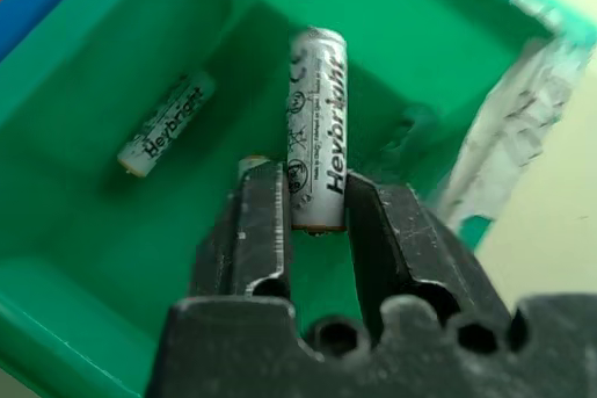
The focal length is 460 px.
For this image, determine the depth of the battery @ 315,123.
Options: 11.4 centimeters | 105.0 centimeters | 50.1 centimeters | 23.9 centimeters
11.4 centimeters
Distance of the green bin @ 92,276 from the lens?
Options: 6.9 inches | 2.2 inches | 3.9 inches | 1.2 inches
6.9 inches
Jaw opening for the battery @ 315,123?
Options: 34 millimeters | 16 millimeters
16 millimeters
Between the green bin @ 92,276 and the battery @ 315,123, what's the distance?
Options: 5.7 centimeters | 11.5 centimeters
11.5 centimeters
